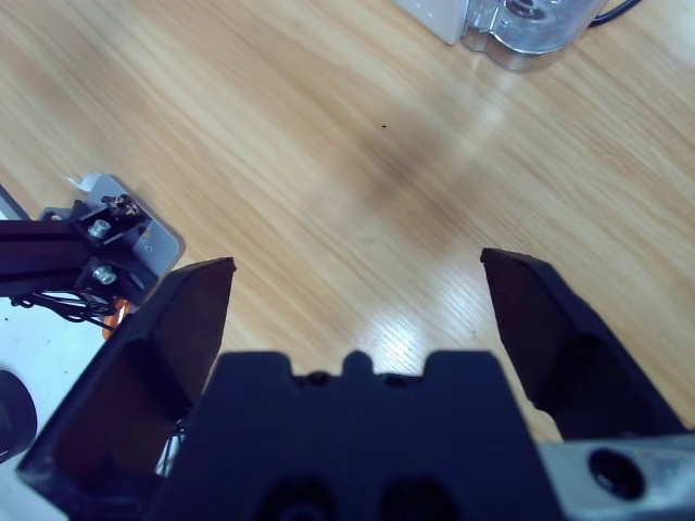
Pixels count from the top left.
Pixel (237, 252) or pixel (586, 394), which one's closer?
pixel (586, 394)
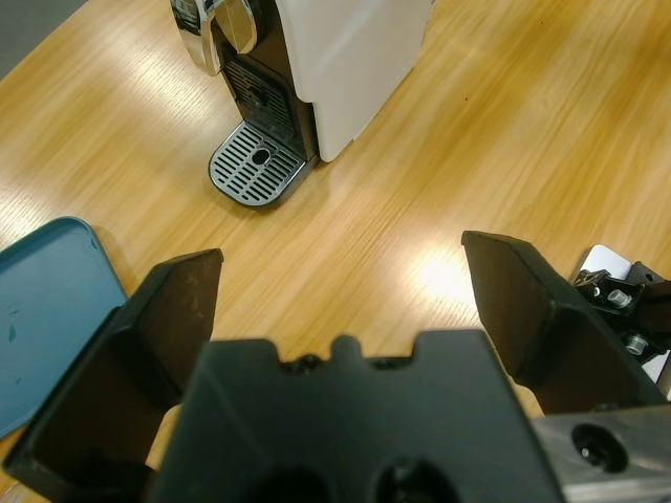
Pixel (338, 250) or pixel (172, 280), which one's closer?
pixel (172, 280)
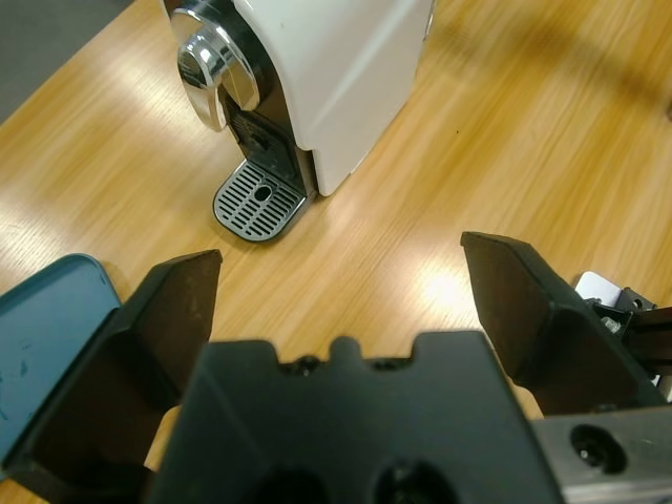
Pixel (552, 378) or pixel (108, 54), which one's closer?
pixel (552, 378)
